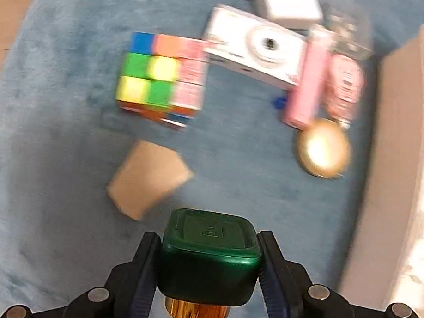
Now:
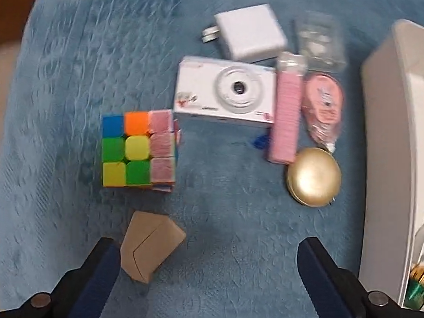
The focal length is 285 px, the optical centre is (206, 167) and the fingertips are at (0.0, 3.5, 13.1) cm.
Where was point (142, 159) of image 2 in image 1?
[167, 80]
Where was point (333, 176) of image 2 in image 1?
[342, 152]
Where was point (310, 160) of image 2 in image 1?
[322, 131]
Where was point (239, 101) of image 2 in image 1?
[266, 56]
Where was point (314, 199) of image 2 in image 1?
[320, 170]
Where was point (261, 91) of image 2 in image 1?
[289, 53]
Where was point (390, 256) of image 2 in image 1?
[383, 247]
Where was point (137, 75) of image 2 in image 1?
[170, 13]
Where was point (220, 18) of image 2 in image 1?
out of view
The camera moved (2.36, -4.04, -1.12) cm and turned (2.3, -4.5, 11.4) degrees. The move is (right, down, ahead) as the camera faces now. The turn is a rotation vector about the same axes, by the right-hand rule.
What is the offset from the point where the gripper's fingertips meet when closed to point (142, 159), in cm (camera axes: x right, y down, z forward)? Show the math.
Same point in image 1: (167, 80)
Lens distortion: small
Corrected for the turn = (167, 80) rotated by (-2.3, 4.5, -11.4) degrees = (175, 100)
Shift in y = 100 - 159 = -59 px
Pixels from centre = 100 - 167 = -67 px
Depth = (focal length * move down - pixels from centre * move ahead) / shift = (285 * (-4.04) - (-67) * (-1.12)) / (-59) = (-1151.4 - 75.04) / (-59) = -1226.44 / (-59) = 20.8 cm
Right of the camera ~ -4.8 cm
Down from the camera ~ -0.6 cm
Offset = (right, down, depth) - fingertips = (-4.8, -0.6, 20.8) - (0.0, 3.5, 13.1) = (-4.8, -4.1, 7.7) cm
Between the fingers? no
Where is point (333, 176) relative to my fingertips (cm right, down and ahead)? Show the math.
Same point in image 1: (342, 152)
Lens distortion: too large to triangulate
Depth ~ 24.6 cm
Right of the camera ~ 11.8 cm
Down from the camera ~ 0.9 cm
Offset = (right, down, depth) - fingertips = (11.8, 0.9, 24.6) - (0.0, 3.5, 13.1) = (11.8, -2.6, 11.5) cm
Between the fingers? no
